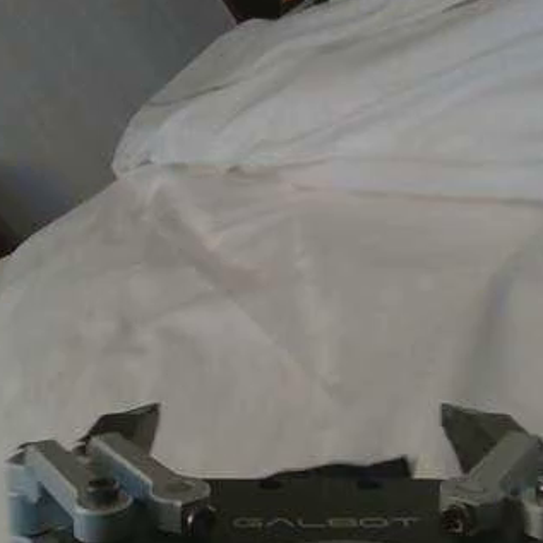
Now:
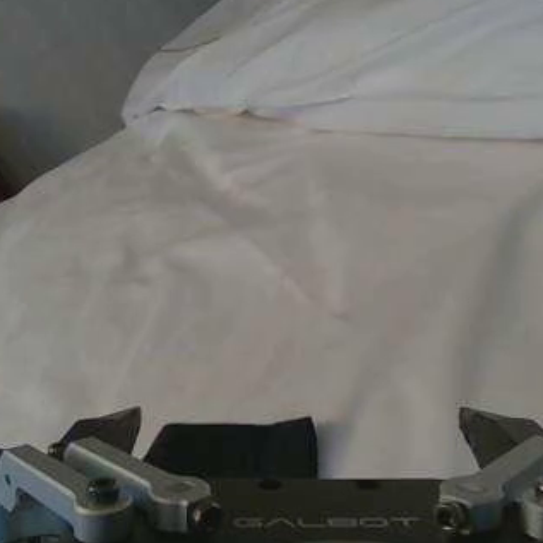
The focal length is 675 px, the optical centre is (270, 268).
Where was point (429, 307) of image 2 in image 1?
[417, 379]
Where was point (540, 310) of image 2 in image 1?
[524, 385]
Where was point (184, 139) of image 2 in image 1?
[173, 196]
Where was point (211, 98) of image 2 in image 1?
[199, 154]
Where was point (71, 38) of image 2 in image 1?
[59, 89]
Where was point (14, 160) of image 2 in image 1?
[10, 215]
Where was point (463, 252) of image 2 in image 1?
[448, 320]
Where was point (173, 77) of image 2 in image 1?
[161, 133]
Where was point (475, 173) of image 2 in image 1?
[457, 234]
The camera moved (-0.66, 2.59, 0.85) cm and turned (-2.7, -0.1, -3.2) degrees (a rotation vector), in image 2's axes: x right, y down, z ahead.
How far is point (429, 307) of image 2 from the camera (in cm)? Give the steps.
Match in image 1: (417, 379)
Lens distortion: small
Corrected for the turn = (417, 379) rotated by (2.7, 0.1, 3.2) degrees = (412, 355)
Parallax in y = 355 - 307 = 48 px
Pixels from centre = 355 - 268 = 87 px
Depth = (focal length * move down - pixels from centre * move ahead) / parallax = (675 * 2.59 - 87 * 0.85) / 48 = (1748.25 - 73.95) / 48 = 1674.3 / 48 = 34.9 cm
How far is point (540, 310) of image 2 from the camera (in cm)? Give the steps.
Match in image 1: (524, 385)
Lens distortion: small
Corrected for the turn = (524, 385) rotated by (2.7, 0.1, 3.2) degrees = (517, 366)
Parallax in y = 366 - 310 = 56 px
Pixels from centre = 366 - 268 = 98 px
Depth = (focal length * move down - pixels from centre * move ahead) / parallax = (675 * 2.59 - 98 * 0.85) / 56 = (1748.25 - 83.3) / 56 = 1664.95 / 56 = 29.7 cm
